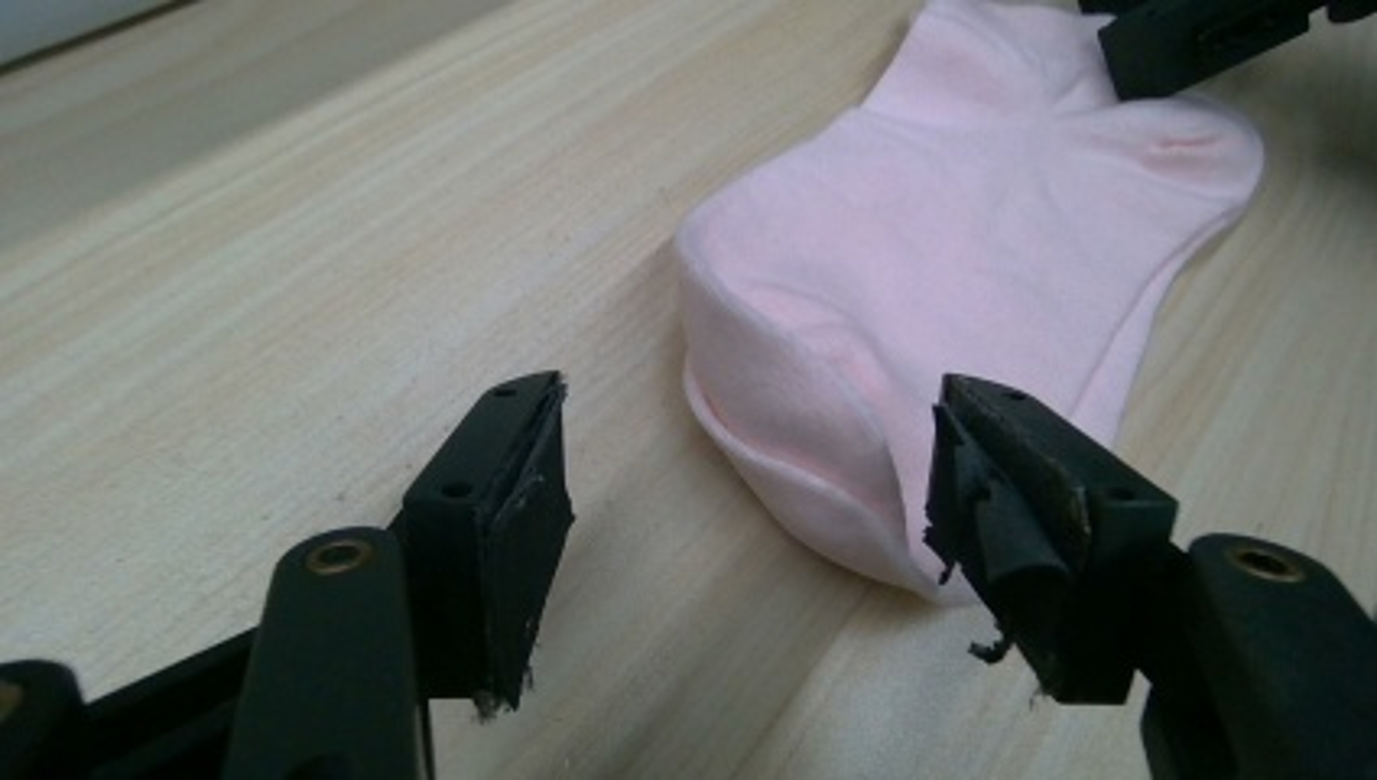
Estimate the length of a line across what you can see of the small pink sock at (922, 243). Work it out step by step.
Physical size ≈ 8.7 cm
Endpoints: (809, 144), (1119, 416)
Size in the image = √((1119 - 809)² + (416 - 144)²) = 412 px
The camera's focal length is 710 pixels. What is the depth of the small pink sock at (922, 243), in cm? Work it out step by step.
Distance from the camera = focal length × physical size / size in the image = 710 × 8.7 / 412 = 15.0 cm
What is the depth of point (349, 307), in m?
0.131
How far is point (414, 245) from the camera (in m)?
0.140
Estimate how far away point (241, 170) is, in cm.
14.1
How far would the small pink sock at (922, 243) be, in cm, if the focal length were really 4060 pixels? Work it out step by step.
Distance from the camera = focal length × physical size / size in the image = 4060 × 8.7 / 412 = 85.7 cm
